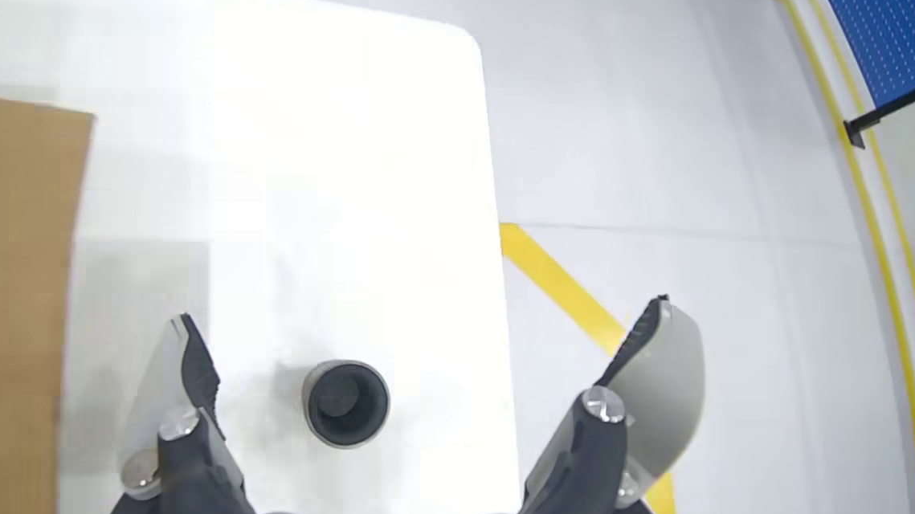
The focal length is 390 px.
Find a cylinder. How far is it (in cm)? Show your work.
Location: (347, 405)
Opposite edges: (302, 403), (388, 403)
Size in pixels = 388 - 302 = 86 px
True size ~ 5.1 cm
Depth = focal length * true size / size in pixels = 390 * 5.1 / 86 = 23.1 cm
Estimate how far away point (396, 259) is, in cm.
31.7
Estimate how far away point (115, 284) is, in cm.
26.3
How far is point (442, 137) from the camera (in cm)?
34.5
